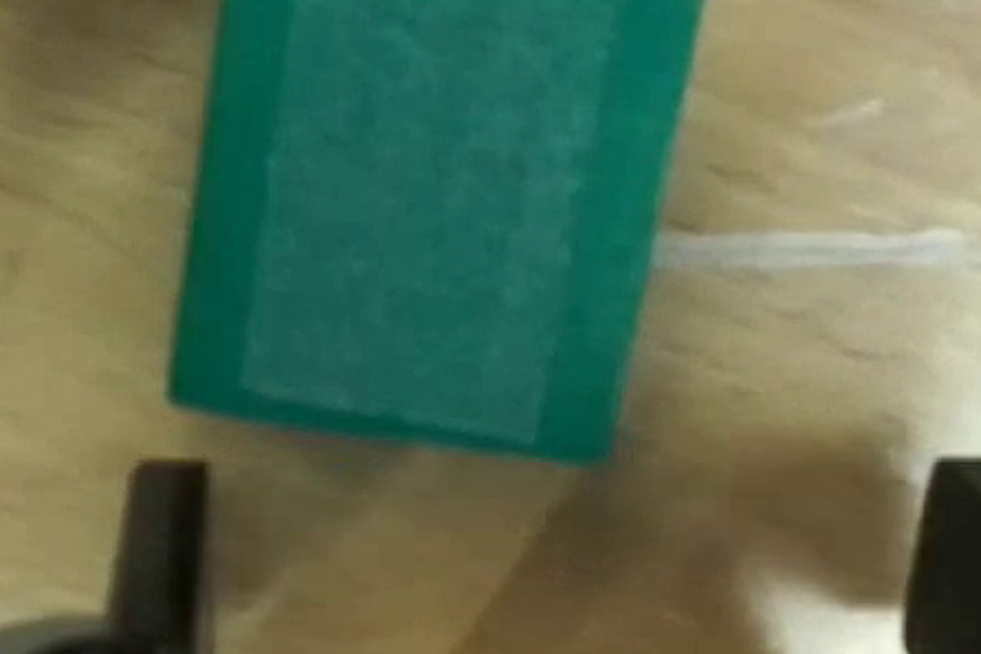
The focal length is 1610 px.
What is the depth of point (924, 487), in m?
0.167
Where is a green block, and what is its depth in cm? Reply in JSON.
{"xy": [449, 80], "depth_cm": 12.6}
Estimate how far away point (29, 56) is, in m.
0.150
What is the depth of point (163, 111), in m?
0.152
